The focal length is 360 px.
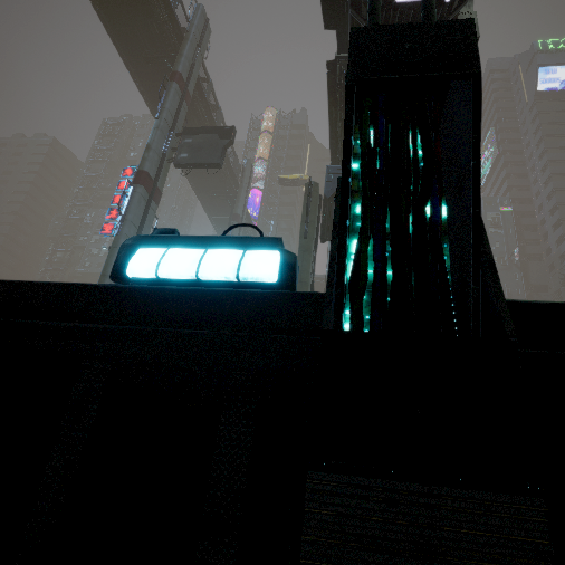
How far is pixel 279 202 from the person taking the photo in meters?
71.8

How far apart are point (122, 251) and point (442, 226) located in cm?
218

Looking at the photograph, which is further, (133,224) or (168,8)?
(168,8)

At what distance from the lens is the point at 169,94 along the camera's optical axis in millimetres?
25520

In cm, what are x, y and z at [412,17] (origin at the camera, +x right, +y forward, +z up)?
(398, 1149, 803)

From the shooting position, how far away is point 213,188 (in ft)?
141

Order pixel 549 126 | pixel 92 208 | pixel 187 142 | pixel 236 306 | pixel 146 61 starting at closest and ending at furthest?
1. pixel 236 306
2. pixel 187 142
3. pixel 146 61
4. pixel 549 126
5. pixel 92 208

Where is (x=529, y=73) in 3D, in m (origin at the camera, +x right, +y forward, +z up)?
(48.30, 71.94, 40.63)

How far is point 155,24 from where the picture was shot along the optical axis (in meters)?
28.0

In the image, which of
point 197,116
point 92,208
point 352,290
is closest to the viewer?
point 352,290

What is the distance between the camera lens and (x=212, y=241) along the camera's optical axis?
261 cm

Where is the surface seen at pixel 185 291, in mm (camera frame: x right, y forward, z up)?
(-652, 2441, -69)

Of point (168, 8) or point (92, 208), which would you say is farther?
point (92, 208)

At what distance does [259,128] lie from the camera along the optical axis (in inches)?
3254

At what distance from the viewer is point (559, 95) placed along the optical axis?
2700 inches

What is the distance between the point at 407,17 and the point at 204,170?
105 ft

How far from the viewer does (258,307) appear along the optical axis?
7.54ft

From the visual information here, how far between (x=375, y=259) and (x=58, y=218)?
9390 centimetres

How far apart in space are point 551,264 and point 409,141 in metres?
71.0

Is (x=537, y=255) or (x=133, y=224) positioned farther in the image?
(x=537, y=255)

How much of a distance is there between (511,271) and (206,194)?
50106 mm

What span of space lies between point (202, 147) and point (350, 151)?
2514 centimetres

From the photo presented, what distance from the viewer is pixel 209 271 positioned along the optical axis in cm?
242
